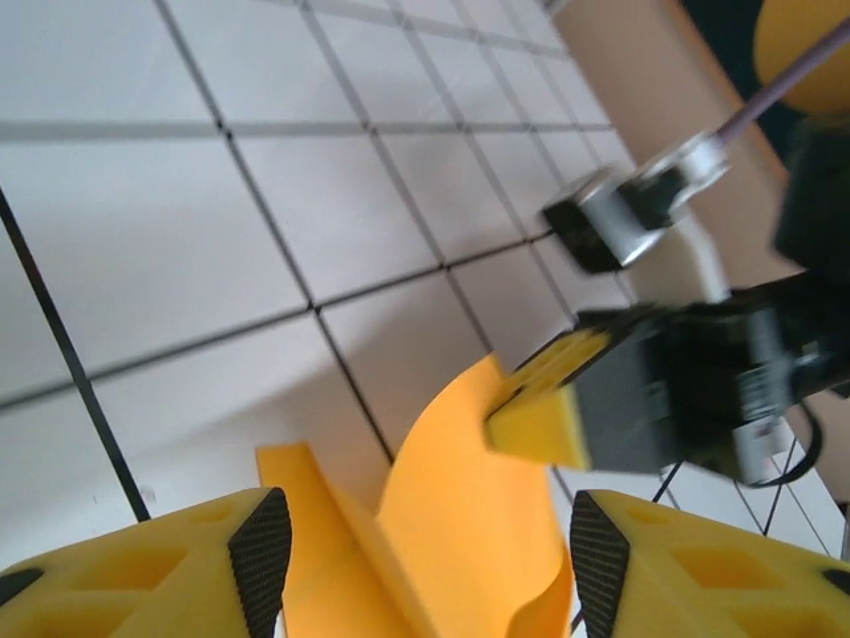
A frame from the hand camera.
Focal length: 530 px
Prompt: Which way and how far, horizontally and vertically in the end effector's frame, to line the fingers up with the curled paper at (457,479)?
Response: 1.1 cm right / 6.8 cm down

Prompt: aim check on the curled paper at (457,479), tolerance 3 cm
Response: nope

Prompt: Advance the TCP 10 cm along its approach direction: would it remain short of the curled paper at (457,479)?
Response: nope

